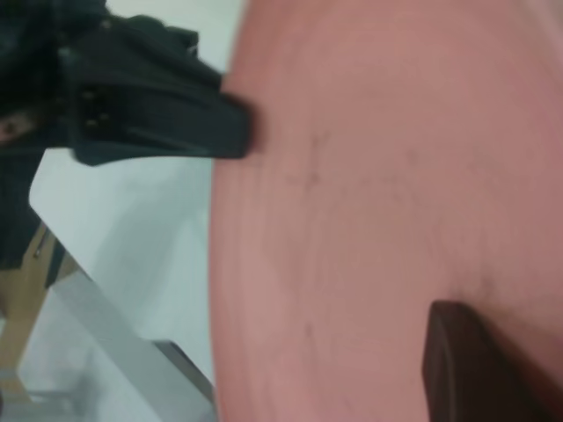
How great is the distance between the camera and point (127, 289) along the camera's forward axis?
21.15 inches

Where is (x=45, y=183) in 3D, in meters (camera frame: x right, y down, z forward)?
(-0.319, -0.045, 0.745)

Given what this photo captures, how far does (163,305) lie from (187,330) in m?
0.047

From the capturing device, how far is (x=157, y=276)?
508 mm

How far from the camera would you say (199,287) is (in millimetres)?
462

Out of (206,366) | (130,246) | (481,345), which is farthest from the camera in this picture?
(130,246)

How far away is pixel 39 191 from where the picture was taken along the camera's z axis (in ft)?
2.468

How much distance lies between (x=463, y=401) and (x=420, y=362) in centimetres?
5.6

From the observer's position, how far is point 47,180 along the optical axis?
29.23 inches

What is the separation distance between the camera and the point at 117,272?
0.558 meters

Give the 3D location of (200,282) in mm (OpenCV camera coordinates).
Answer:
(-66, 58, 463)

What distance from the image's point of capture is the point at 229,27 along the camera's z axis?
0.526 m

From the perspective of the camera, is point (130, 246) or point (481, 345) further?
point (130, 246)

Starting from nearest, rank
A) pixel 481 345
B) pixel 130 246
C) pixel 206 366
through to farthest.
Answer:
pixel 481 345 < pixel 206 366 < pixel 130 246

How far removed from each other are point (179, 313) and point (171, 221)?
93mm

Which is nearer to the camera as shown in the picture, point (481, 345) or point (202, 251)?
point (481, 345)

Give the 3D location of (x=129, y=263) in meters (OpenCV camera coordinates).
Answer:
(-0.149, 0.049, 0.546)

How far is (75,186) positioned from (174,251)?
9.75 inches

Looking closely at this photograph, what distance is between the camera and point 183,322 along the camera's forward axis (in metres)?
0.465

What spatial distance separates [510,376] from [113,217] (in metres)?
0.543

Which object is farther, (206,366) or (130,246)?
(130,246)

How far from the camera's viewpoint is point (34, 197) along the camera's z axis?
2.480 ft
